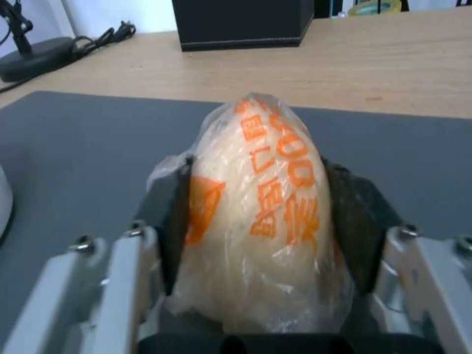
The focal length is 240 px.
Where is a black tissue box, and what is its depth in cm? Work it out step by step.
Position in the image: (209, 23)
Opposite edges: (177, 25), (308, 25)
Size in pixels = 308 - 177 = 131 px
True size ~ 20.7 cm
Depth = focal length * true size / size in pixels = 240 * 20.7 / 131 = 37.9 cm
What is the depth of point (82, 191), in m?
0.189
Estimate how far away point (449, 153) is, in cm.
15.1
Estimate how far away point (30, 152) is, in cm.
24.8
